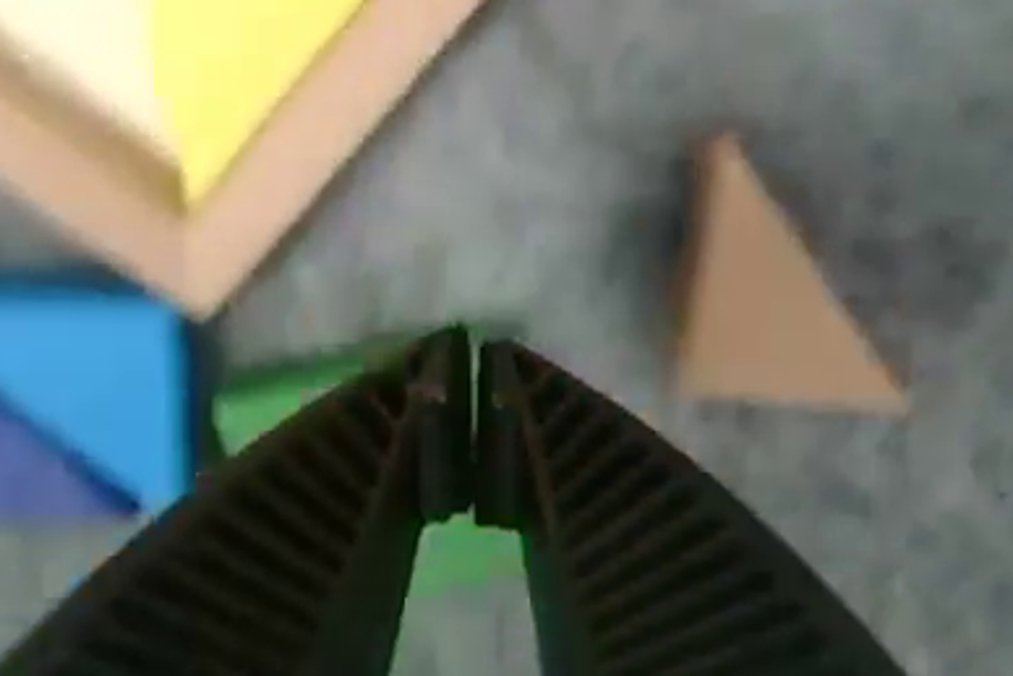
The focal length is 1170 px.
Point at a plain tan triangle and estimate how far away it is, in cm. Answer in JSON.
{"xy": [771, 335], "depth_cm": 14.4}
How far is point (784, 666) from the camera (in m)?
0.083
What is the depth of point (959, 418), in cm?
16.4
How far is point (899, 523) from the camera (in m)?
0.169
